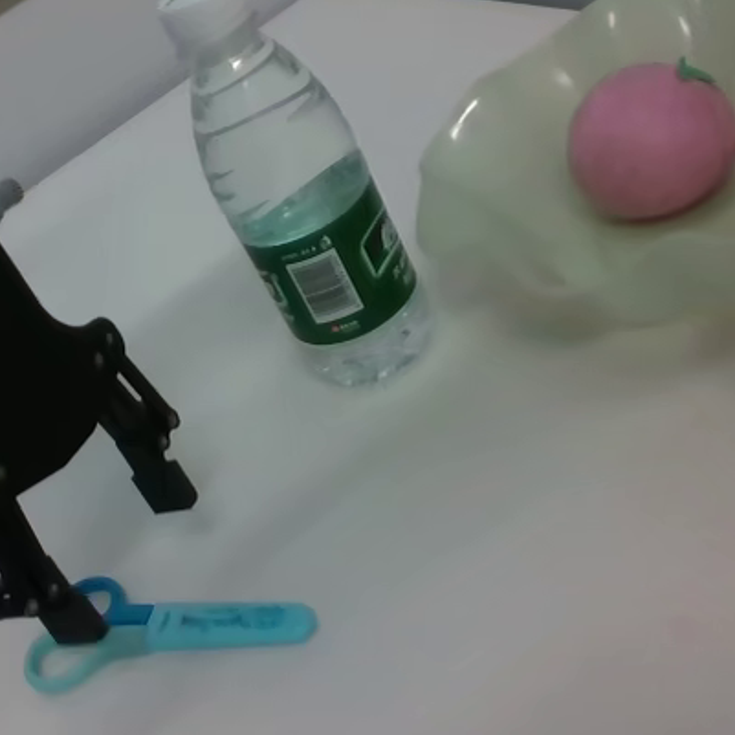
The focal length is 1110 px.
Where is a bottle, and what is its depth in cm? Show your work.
Position in the image: (316, 224)
Endpoints: (222, 211), (357, 144)
Size in the image = √((357 − 222)² + (211 − 144)²) = 151 px
Physical size ≈ 5.8 cm
Distance = focal length × physical size ÷ size in the image = 1110 × 5.8 ÷ 151 = 42.6 cm
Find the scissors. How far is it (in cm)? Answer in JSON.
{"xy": [187, 625], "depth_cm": 40.5}
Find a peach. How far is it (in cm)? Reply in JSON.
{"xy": [655, 140], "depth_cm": 43.4}
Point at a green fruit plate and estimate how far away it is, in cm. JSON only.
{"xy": [545, 259], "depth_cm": 47.2}
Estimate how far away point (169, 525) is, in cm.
46.6
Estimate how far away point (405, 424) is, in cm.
44.6
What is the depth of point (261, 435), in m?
0.48
